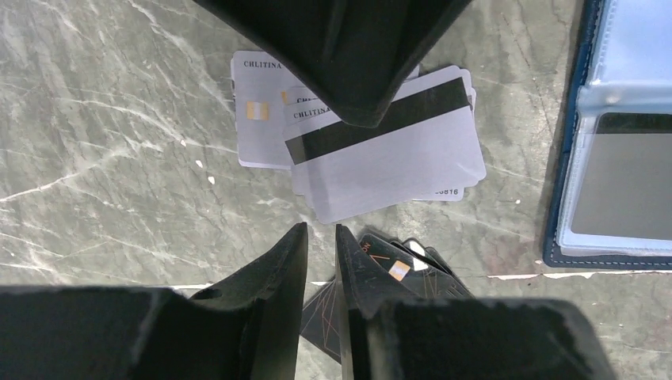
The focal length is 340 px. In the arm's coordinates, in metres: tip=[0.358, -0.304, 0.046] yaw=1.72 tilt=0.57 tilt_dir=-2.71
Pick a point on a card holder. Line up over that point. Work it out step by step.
Card holder: pixel (609, 215)
Where the gripper would land: (335, 204)
Gap right in the picture ≈ 0.125 m
Gap up in the picture ≈ 0.008 m (measured parallel to the ground, though from here the point appears below the landing spot)
Picture right, in the arm's axes = (cos(yaw), sin(yaw)) = (cos(1.72), sin(1.72)) = (-0.149, 0.989)
Picture up, in the arm's axes = (-sin(yaw), cos(yaw)) = (-0.989, -0.149)
Move = gap right × picture right + gap up × picture up = 0.125 × (-0.149, 0.989) + 0.008 × (-0.989, -0.149) = (-0.027, 0.122) m
New position = tip + move = (0.358, -0.304) + (-0.027, 0.122) = (0.331, -0.182) m
Length of the move = √((-0.027)² + 0.122²) = 0.125 m
Lined up before moving (within 0.02 m)? 0.125 ≥ 0.02, so no
